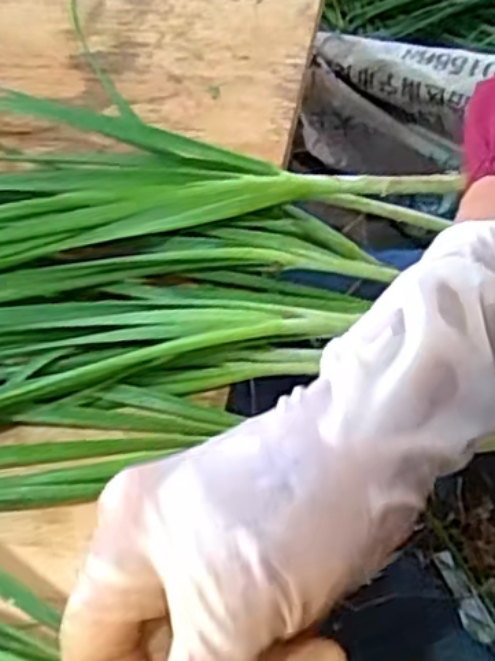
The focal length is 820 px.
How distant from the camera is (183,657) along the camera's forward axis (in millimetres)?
208

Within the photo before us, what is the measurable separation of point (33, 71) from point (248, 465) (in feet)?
1.070

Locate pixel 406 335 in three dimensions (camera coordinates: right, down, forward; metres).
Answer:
(0.044, 0.001, 0.227)

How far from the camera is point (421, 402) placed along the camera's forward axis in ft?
0.731

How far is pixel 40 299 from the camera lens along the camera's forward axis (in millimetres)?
344

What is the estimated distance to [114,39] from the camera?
47.0cm

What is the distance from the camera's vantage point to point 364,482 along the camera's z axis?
0.689 feet

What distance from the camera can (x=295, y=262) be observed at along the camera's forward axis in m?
0.347

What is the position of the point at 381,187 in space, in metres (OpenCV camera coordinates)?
(0.059, -0.063, 0.352)

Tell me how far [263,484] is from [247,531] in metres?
0.012

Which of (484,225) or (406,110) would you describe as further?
(406,110)

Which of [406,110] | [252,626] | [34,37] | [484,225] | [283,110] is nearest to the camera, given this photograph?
[252,626]

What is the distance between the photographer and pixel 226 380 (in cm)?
32.9

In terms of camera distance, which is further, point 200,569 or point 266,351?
point 266,351

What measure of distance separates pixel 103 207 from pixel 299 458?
0.188m

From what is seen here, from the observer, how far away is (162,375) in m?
0.328

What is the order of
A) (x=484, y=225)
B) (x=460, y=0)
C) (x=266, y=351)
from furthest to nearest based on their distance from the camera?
1. (x=460, y=0)
2. (x=266, y=351)
3. (x=484, y=225)

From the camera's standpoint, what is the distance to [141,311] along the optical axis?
1.072ft

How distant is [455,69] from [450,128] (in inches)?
1.95

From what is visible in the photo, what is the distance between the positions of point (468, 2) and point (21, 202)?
2.001 feet

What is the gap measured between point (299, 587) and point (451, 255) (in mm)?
109

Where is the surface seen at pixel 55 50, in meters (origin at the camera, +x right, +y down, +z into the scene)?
(-0.109, -0.161, 0.469)

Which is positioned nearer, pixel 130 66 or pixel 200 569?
pixel 200 569
